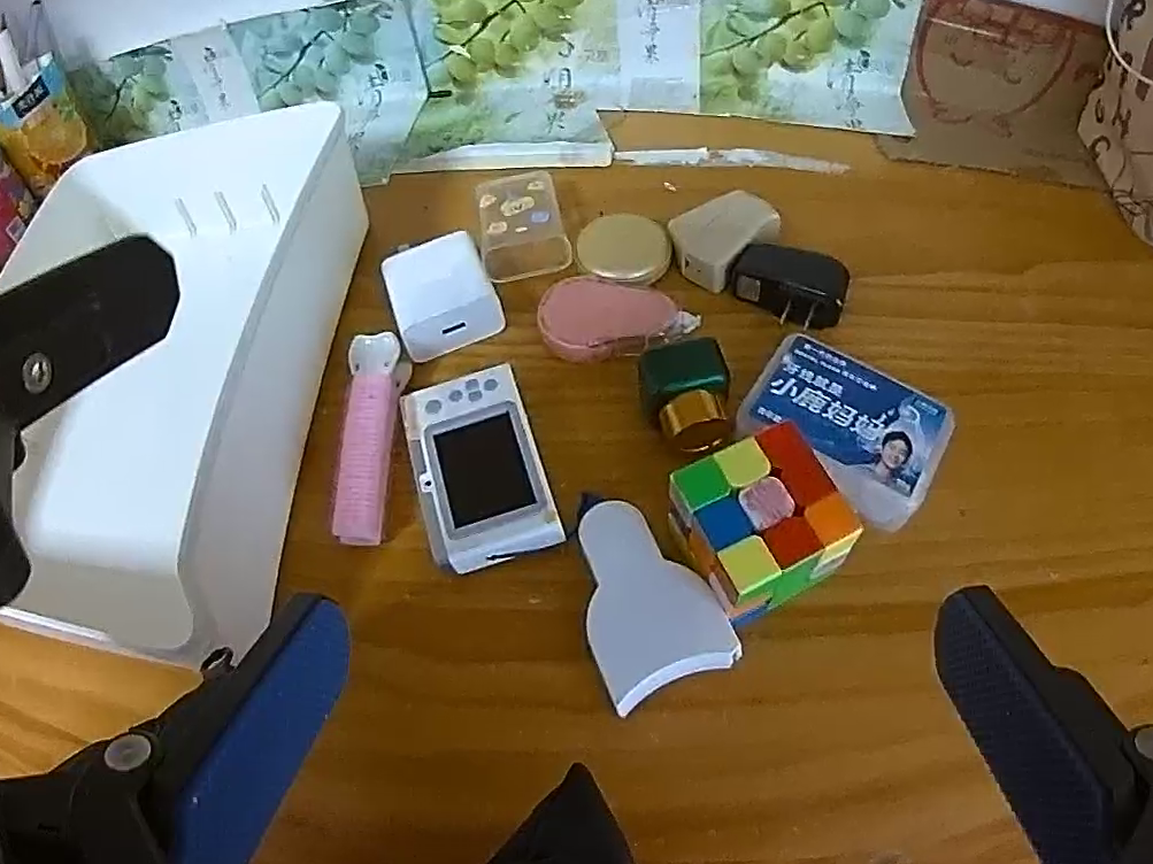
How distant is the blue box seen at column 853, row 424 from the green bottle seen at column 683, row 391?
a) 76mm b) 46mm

a) 76mm

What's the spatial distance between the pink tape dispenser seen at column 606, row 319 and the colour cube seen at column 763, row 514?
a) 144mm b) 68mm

a) 144mm

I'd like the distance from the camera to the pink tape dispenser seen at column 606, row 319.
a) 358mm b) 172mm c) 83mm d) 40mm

a) 358mm

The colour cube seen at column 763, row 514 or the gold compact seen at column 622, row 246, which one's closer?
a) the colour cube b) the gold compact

a) the colour cube

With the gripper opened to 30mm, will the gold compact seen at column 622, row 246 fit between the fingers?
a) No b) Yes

a) No

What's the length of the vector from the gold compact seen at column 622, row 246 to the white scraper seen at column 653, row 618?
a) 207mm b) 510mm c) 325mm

a) 207mm

